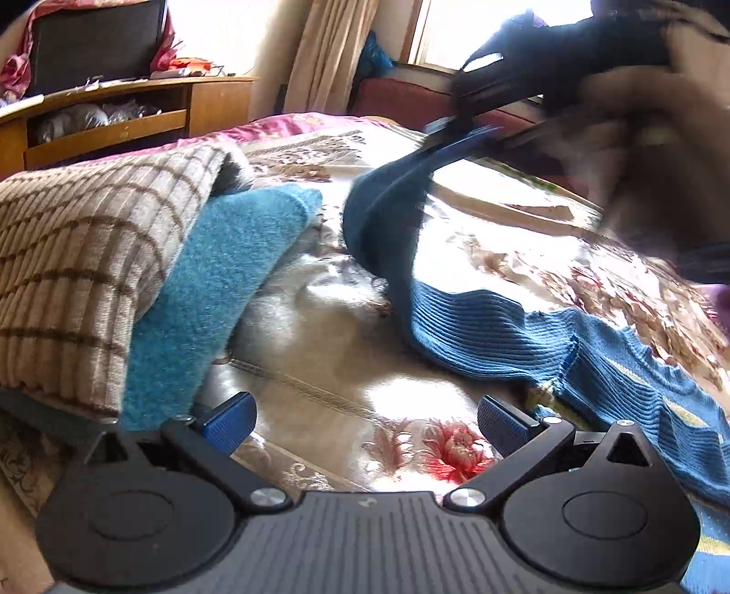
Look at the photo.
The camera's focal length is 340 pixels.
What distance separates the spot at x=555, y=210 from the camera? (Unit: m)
0.727
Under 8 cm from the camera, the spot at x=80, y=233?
No
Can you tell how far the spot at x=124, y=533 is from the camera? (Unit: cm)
3.9
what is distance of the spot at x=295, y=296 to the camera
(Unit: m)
0.258
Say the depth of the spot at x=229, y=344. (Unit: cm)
21.9
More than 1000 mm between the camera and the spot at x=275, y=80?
Yes
